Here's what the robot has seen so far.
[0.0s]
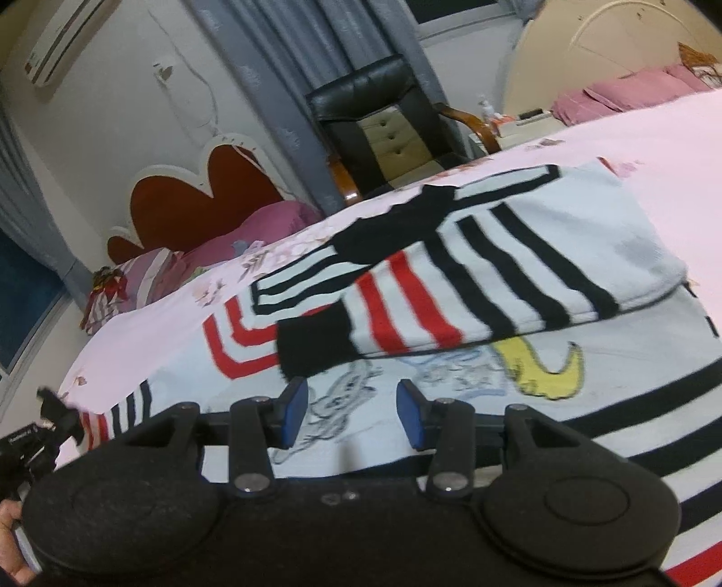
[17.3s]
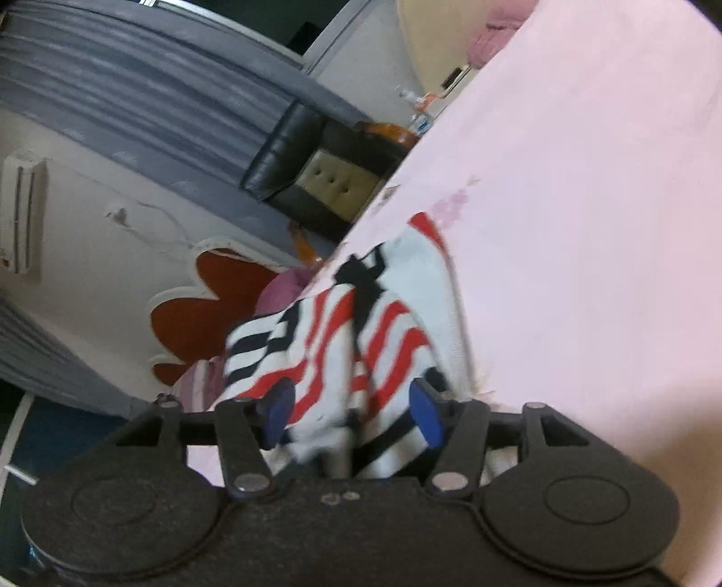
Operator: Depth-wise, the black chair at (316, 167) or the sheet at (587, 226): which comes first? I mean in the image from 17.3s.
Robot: It's the sheet.
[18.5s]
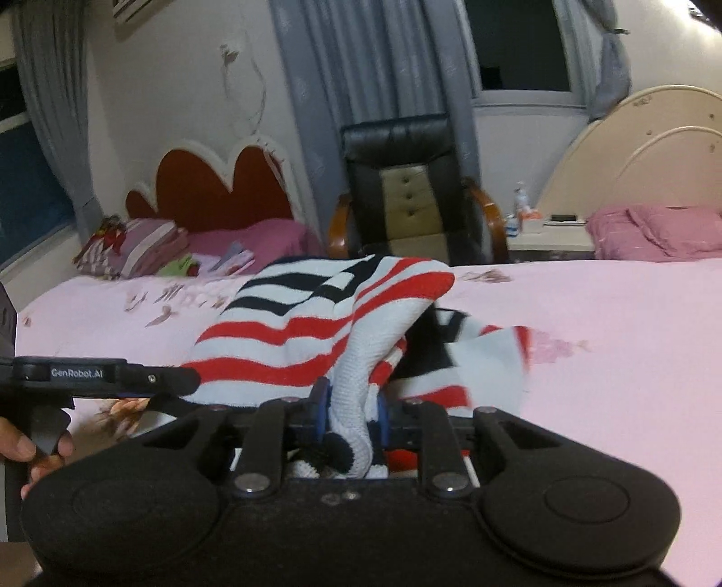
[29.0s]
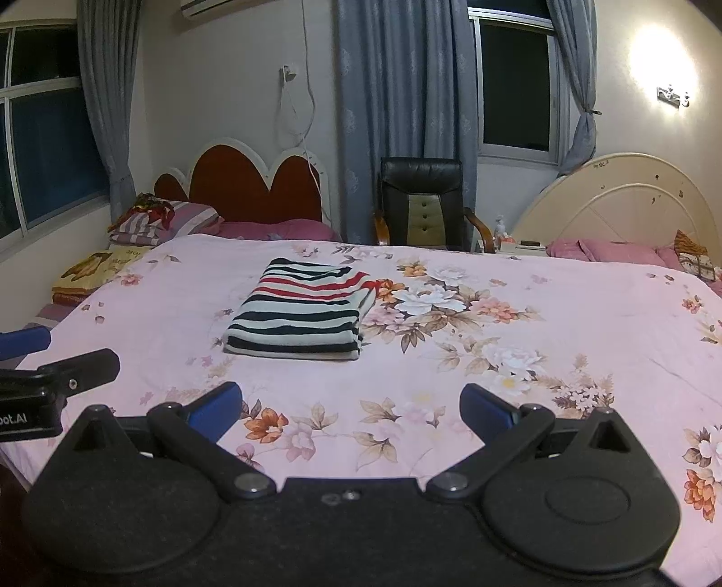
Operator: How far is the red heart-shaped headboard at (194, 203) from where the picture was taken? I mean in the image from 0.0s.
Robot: Estimated at 166.5 cm.
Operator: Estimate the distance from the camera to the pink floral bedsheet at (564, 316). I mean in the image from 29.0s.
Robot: Depth: 52.1 cm.
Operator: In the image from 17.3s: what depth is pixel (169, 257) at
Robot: Close to 170.2 cm.
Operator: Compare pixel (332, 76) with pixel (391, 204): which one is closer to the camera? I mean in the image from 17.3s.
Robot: Pixel (391, 204) is closer.
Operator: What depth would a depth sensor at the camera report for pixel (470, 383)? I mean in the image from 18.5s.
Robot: It's about 21.2 cm away.
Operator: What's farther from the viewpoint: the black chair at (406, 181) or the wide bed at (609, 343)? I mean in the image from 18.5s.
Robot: The black chair is deeper.
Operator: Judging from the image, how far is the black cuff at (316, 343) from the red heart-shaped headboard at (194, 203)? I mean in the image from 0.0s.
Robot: roughly 173.0 cm
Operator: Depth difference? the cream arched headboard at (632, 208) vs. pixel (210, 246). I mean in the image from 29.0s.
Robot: 68.4 cm, approximately.
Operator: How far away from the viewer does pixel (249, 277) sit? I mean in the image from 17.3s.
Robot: 177.3 cm.
